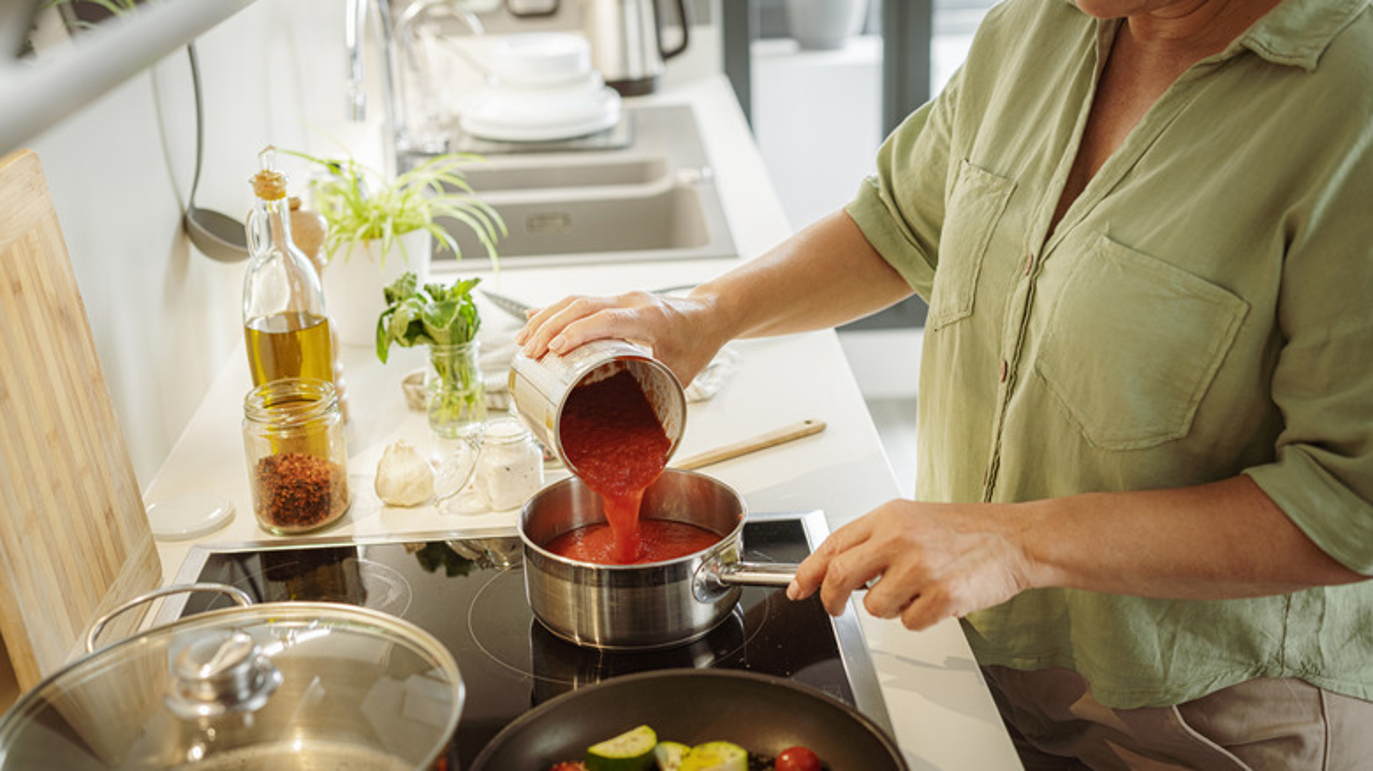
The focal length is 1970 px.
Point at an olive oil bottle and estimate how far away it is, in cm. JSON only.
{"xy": [282, 291], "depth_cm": 175.0}
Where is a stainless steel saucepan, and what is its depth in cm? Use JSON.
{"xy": [646, 585], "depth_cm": 146.1}
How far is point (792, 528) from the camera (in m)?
1.67
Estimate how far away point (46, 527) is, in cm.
145.2
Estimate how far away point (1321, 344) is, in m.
1.41
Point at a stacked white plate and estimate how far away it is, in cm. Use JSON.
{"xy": [541, 92], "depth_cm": 295.4}
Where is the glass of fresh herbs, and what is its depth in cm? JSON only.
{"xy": [444, 344], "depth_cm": 183.7}
